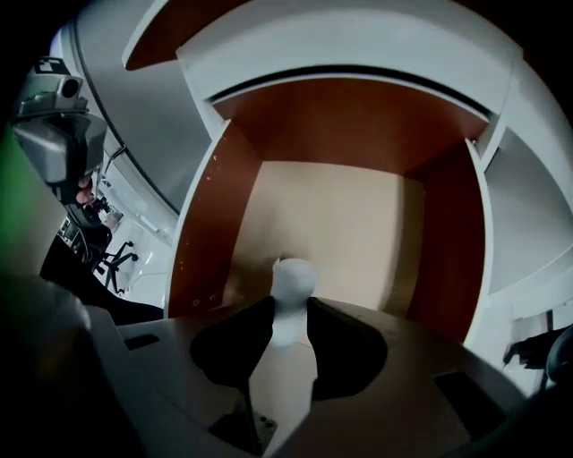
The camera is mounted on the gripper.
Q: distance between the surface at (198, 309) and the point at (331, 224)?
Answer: The distance is about 0.240m.
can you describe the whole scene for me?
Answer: a wide, fisheye-style view looks down on a white piece of furniture with an open compartment that has reddish-brown sides and a tan bottom. a gripper with two dark fingers is at the bottom of the view, with a smooth whitish object between them. off to the left there's a hand near some grey and black equipment, plus a black office chair on a pale floor.
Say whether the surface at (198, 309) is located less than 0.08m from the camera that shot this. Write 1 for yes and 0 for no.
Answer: 0
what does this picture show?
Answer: it shows a gripper with dark fingers holding a whitish rounded object at an open, reddish-brown drawer in white furniture.
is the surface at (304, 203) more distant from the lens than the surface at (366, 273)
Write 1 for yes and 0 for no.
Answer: 1
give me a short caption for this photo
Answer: a gripper with a whitish object at an open drawer.
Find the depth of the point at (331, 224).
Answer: It's roughly 0.196m from the lens.
